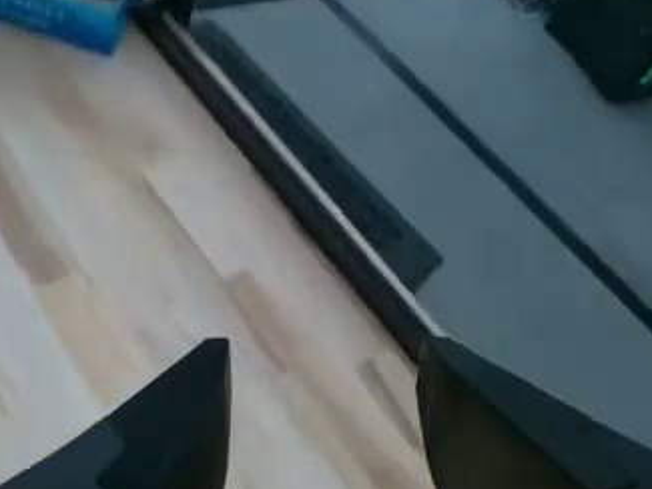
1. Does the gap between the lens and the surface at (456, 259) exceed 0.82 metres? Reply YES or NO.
YES
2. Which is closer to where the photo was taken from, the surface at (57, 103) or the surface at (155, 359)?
the surface at (155, 359)
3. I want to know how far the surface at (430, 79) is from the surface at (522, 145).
0.38 metres
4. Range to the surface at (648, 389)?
1.65 metres
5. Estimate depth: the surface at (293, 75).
2.06 metres
